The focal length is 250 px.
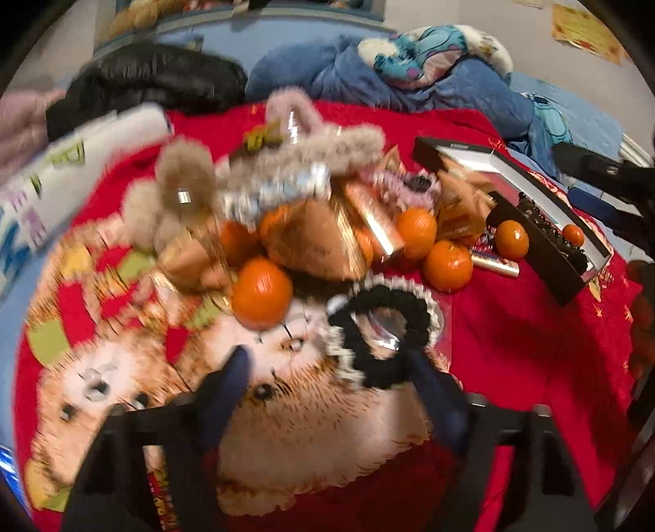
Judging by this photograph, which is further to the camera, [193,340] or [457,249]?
[457,249]

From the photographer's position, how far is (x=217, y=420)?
70mm

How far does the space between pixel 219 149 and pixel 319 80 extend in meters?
0.434

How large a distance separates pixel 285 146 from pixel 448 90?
72.2cm

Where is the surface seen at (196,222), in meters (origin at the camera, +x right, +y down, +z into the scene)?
(-0.083, -0.037, 0.140)

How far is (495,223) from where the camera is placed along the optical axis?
234 mm

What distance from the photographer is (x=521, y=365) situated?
127 mm

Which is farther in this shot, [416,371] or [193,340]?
[193,340]

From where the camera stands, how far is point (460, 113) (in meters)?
0.520

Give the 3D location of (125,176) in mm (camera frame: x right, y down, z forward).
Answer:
(-262, -135, 224)

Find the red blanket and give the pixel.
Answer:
[511,348]

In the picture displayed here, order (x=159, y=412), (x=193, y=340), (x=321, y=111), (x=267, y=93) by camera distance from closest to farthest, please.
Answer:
1. (x=159, y=412)
2. (x=193, y=340)
3. (x=321, y=111)
4. (x=267, y=93)

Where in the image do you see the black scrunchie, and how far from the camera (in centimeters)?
[380,336], 14.2 centimeters

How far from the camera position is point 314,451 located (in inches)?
3.74

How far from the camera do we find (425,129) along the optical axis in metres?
0.474

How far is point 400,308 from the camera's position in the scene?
5.36 inches

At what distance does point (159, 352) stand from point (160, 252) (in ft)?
0.246

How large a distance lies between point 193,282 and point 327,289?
0.276 feet

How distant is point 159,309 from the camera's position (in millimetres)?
130
